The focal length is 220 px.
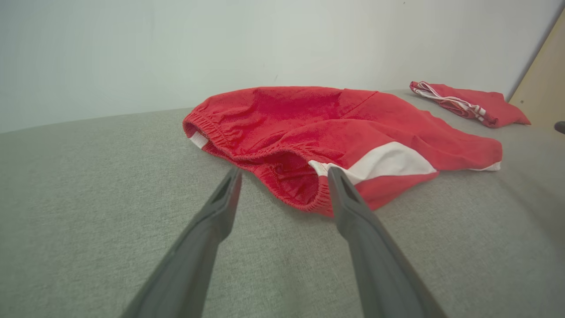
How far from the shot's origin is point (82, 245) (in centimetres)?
16.2

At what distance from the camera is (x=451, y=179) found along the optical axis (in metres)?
0.26

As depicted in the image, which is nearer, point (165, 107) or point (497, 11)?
point (165, 107)

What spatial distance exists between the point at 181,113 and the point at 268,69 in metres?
0.30

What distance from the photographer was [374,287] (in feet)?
0.21

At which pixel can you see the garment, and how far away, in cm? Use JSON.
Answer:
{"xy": [335, 128], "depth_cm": 22.0}

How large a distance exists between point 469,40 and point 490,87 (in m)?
0.34

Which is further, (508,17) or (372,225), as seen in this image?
(508,17)

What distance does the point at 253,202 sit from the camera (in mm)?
204

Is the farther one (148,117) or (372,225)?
(148,117)

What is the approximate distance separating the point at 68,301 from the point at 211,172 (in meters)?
0.14

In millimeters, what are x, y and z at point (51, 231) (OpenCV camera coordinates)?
(-193, 52, 168)

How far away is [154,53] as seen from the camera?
17.99 inches

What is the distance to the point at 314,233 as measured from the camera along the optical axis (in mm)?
188

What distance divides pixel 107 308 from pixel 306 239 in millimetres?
148

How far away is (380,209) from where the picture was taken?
213mm

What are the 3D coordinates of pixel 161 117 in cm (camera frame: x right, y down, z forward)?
(-18.9, -7.9, 33.0)

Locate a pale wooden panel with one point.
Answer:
[543,84]

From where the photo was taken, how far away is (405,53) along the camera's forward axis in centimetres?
68.6
